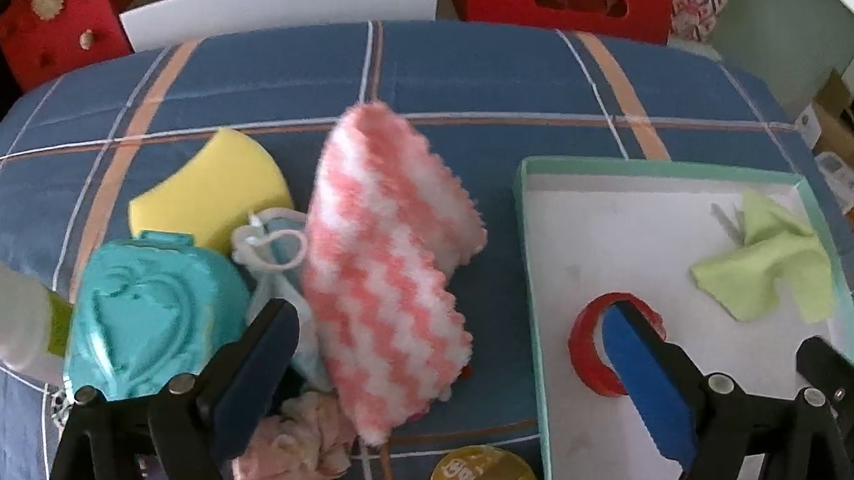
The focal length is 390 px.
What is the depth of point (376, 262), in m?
0.15
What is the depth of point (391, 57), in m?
0.32
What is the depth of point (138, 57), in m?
0.31
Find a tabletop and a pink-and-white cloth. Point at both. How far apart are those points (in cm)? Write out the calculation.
Tabletop: at (512, 78), depth ≈ 31.5 cm
Pink-and-white cloth: at (386, 279), depth ≈ 15.2 cm
Difference across the image ≈ 15.6 cm
Depth difference = 31.5 − 15.2 = 16.3 cm
Distance = √(difference across the image² + depth difference²) = √(15.6² + 16.3²) = 22.6 cm
